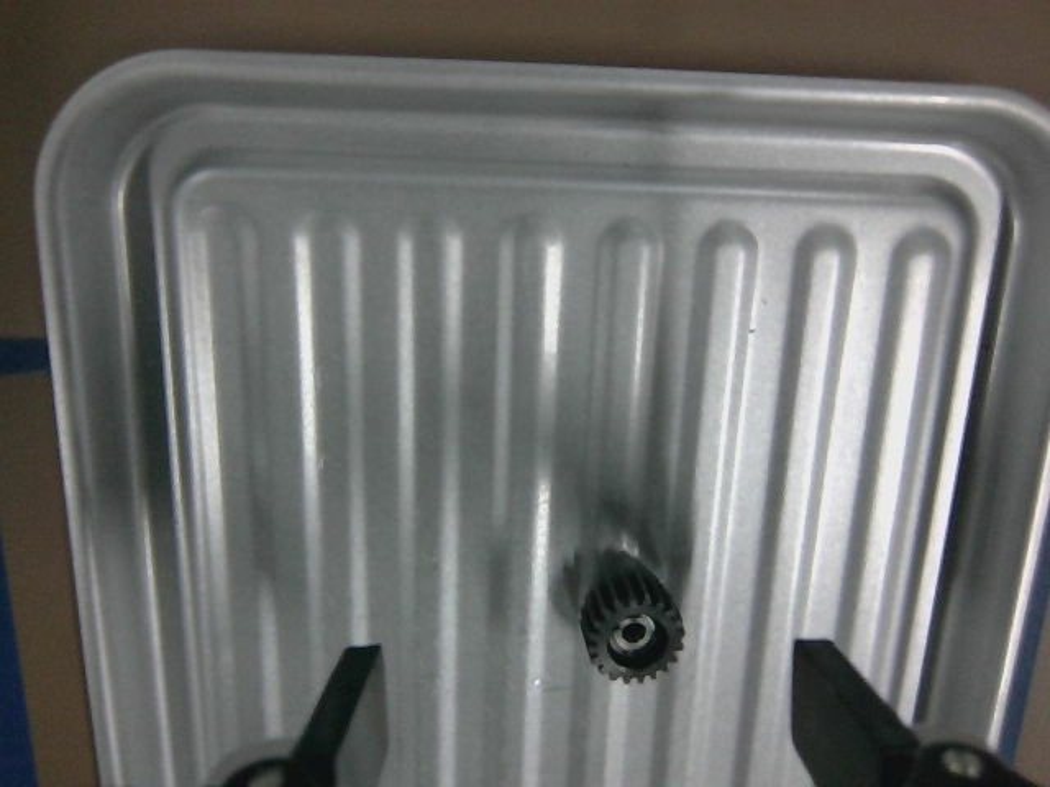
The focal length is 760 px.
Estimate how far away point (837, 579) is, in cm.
17.5
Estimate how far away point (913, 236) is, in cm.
15.7
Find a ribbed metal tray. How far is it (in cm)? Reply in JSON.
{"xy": [396, 318], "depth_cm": 15.7}
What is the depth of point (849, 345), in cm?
16.2
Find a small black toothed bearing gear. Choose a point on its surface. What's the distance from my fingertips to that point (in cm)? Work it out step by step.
Where the fingertips would meet: pixel (584, 668), depth: about 16.0 cm
Small black toothed bearing gear: pixel (632, 627), depth: about 16.6 cm
Ahead = object depth - fingertip depth = 16.6 - 16.0 = 0.6 cm
Right of the fingertips: about 1.1 cm
Down from the fingertips: about -0.7 cm
Straight-line distance = sqrt(ahead^2 + right^2 + down^2) = sqrt(0.6^2 + 1.1^2 + (-0.7)^2) = 1.4 cm
